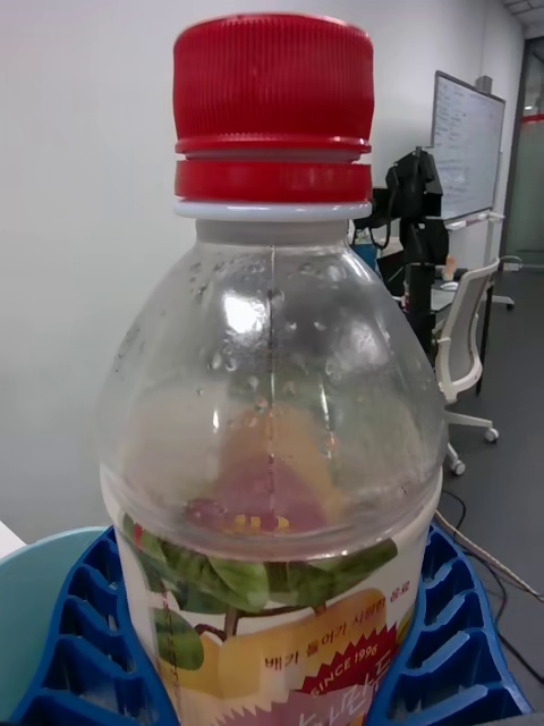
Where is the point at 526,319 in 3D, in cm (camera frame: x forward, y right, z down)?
(402.2, 236.2, -43.1)

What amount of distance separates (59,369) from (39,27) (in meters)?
0.950

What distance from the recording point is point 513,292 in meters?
4.907

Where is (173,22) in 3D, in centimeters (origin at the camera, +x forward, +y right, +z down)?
(150.6, -32.0, -118.2)

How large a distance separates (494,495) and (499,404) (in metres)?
0.896

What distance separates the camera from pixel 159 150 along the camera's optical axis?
5.077 ft

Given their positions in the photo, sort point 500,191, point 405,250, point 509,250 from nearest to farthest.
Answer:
point 405,250, point 500,191, point 509,250

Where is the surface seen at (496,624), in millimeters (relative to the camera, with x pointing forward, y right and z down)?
(1335, 698, 784)

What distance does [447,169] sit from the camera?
3.002 meters

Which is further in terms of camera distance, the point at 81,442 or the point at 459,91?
the point at 459,91

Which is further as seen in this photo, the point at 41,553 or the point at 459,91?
the point at 459,91

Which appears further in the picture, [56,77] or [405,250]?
[56,77]

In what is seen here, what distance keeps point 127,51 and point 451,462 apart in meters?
2.055

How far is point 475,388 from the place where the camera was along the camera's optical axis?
2.817m

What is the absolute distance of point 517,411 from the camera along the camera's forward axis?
250.6 centimetres

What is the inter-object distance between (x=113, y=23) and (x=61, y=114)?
1.156ft

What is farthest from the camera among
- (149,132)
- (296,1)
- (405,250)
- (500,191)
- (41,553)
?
(500,191)

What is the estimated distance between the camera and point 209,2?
5.267ft

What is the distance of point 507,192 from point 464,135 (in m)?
3.194

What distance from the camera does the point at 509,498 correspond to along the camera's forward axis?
1.852 meters

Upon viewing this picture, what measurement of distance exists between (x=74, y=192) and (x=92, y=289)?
0.299 metres

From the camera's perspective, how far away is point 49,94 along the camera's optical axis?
123.6 centimetres

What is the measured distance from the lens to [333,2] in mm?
2191
